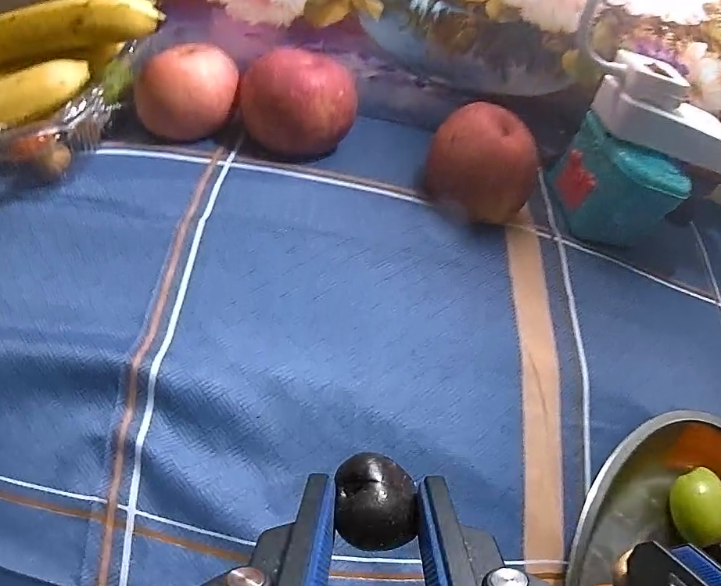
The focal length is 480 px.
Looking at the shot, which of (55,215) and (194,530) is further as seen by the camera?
(55,215)

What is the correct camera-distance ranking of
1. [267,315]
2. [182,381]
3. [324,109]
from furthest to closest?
[324,109] → [267,315] → [182,381]

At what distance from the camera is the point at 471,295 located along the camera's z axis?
285mm

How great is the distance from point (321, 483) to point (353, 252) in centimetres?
18.9

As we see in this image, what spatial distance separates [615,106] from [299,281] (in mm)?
243

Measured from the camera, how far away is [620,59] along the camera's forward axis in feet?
0.89

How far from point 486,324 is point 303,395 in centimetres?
11.7

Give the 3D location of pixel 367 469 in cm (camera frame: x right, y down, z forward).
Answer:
(0.2, 4.3, 11.3)

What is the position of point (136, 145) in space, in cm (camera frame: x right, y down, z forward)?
(-15.4, -10.7, 29.9)

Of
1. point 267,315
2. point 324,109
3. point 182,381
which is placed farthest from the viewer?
point 324,109

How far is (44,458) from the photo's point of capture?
18.4cm

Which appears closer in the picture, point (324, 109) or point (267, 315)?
point (267, 315)

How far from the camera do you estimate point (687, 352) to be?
316mm

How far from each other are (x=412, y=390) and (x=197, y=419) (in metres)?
0.11

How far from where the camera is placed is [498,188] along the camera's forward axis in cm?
29.2

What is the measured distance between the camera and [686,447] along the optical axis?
0.25 m

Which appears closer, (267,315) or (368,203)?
(267,315)

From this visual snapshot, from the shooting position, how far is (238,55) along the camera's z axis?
32.9 cm

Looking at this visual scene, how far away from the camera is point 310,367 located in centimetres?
23.8

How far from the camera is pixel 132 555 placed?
171 mm

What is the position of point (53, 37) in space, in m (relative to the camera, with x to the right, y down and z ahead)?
(-0.195, -0.173, 0.232)

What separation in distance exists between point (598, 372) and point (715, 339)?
17.1 cm

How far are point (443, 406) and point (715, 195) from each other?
0.50 m
